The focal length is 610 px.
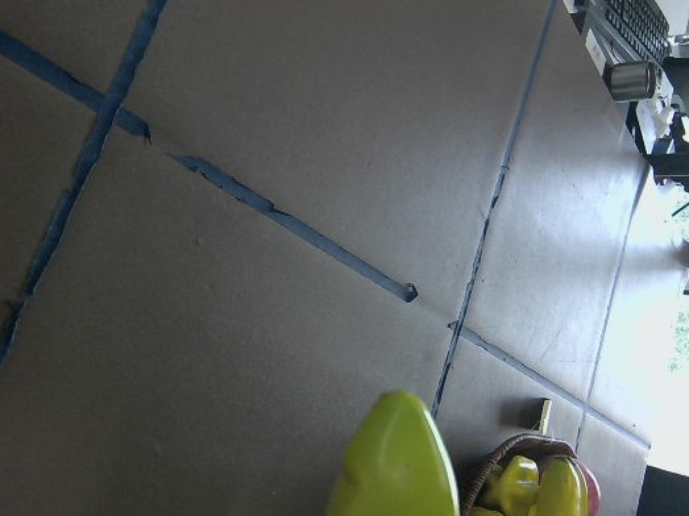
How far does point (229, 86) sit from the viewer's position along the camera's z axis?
0.371 m

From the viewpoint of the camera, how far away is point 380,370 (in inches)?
20.06

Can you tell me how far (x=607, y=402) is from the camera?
96.1 centimetres

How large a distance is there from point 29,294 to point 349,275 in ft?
0.777

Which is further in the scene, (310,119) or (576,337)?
(576,337)

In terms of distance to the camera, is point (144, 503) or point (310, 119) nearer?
point (144, 503)

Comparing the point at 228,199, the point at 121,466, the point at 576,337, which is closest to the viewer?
the point at 121,466

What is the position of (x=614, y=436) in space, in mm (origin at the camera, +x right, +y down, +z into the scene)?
(441, 292, 1006)

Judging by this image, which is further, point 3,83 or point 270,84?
point 270,84

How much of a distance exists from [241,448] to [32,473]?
0.137m

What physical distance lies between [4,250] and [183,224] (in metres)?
0.099

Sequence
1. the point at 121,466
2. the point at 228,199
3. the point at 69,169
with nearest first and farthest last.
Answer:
the point at 69,169 < the point at 121,466 < the point at 228,199

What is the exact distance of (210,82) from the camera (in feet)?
1.181

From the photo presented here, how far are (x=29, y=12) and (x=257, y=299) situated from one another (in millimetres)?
206

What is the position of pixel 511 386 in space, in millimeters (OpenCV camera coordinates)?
(191, 147, 702)

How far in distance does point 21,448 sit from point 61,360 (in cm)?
4.6

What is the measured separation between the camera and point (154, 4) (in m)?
0.329

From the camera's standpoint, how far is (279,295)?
0.417m

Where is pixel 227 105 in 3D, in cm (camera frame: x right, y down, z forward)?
(-7.1, -9.2, 37.0)

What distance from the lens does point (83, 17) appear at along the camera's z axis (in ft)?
0.988

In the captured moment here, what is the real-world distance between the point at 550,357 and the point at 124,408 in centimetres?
58.4

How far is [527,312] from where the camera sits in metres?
0.714

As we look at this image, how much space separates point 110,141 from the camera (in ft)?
1.039
